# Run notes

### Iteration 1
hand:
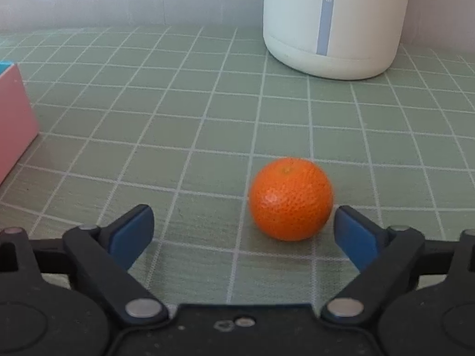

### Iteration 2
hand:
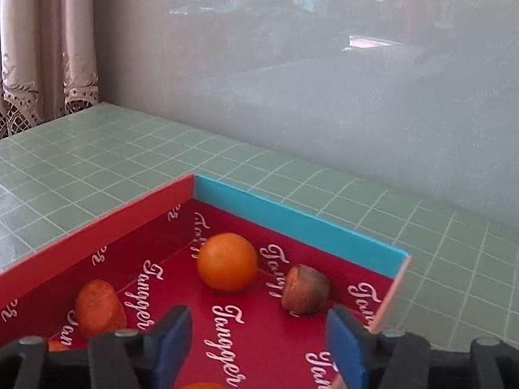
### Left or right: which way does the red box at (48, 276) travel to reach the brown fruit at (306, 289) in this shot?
Right

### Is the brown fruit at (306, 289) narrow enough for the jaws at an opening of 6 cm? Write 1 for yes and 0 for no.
1

